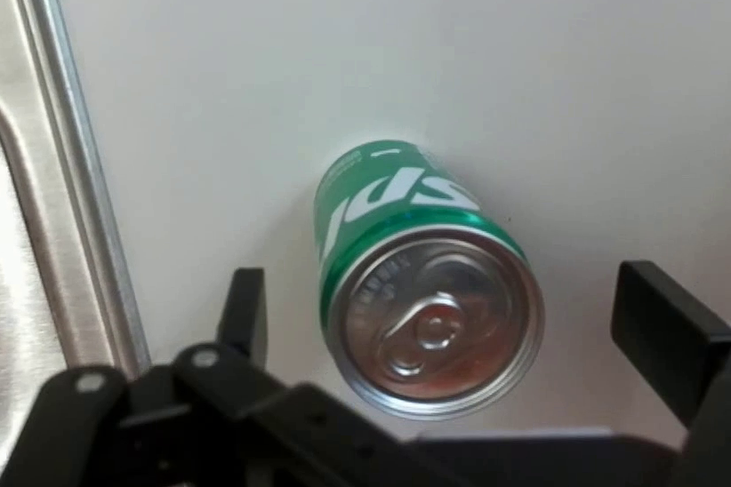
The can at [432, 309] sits 0.175m from the camera.
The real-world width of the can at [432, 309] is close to 0.055m.
